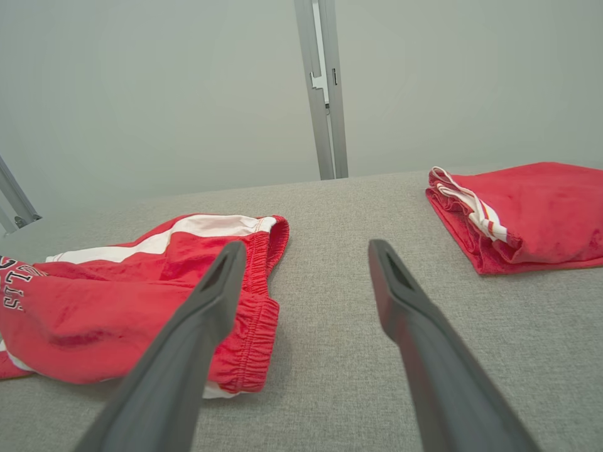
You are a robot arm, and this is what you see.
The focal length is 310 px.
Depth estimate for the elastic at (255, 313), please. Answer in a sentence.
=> Along the camera's viewing axis, the elastic at (255, 313) is 20.0 cm out.
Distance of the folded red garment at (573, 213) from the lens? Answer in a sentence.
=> The depth at the folded red garment at (573, 213) is 27.1 cm.
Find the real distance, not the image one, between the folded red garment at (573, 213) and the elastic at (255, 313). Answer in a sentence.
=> In the real scene, the folded red garment at (573, 213) and the elastic at (255, 313) are separated by 28.6 cm, point to point.
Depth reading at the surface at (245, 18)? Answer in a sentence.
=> The picture puts the surface at (245, 18) at a depth of 65.2 cm.
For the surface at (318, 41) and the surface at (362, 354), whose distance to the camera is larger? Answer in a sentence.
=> Between the surface at (318, 41) and the surface at (362, 354), the more distant from the lens is the surface at (318, 41).
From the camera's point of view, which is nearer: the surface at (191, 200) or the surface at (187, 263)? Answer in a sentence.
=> From the camera's viewpoint, the closer of the surface at (191, 200) and the surface at (187, 263) is the surface at (187, 263).
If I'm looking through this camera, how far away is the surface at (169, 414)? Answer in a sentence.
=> The depth of the surface at (169, 414) is 5.6 cm.
